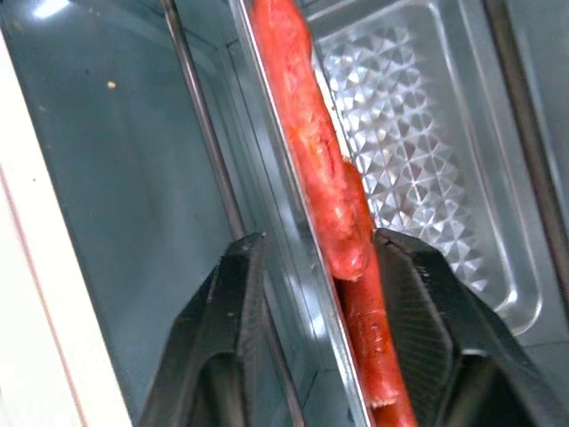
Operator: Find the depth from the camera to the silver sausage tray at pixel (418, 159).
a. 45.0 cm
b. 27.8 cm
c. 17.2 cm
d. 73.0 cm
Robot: b
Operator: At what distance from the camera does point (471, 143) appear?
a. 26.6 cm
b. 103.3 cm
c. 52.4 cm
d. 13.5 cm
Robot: a
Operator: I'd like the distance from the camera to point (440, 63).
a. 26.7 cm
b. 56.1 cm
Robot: a
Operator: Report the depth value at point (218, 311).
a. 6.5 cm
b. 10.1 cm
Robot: a
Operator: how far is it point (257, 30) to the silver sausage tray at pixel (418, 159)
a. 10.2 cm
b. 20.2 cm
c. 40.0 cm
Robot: b
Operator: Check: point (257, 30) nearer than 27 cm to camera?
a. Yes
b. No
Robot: a
